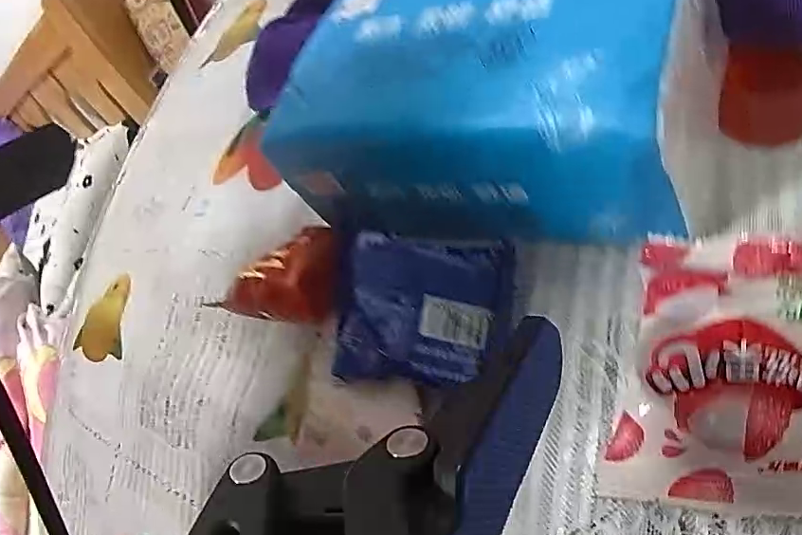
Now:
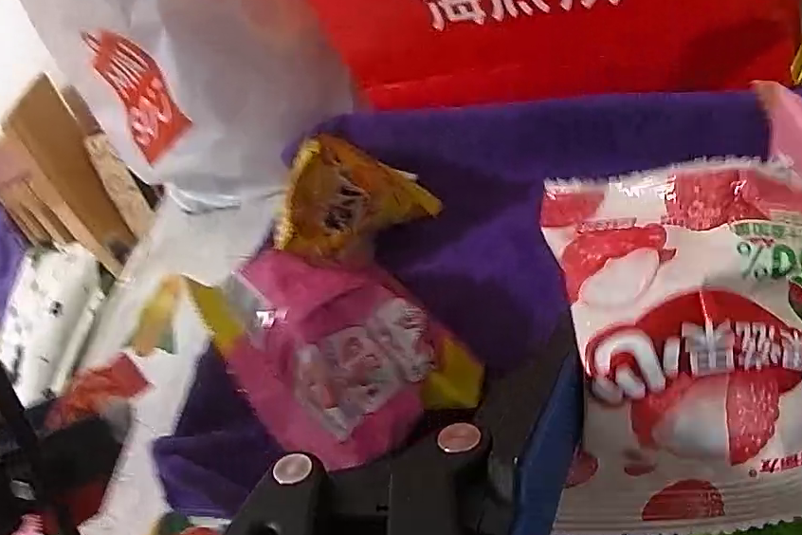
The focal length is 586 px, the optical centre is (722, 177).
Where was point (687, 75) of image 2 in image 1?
out of view
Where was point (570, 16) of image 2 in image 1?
out of view
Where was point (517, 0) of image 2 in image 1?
out of view
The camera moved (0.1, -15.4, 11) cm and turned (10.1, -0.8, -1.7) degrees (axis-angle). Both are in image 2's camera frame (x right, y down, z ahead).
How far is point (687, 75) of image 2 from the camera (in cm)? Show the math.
Match in image 1: out of view, so can't triangulate
Estimated depth ≈ 24.7 cm
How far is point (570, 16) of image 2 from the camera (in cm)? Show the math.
Match in image 1: out of view, so can't triangulate
Estimated depth ≈ 22.9 cm
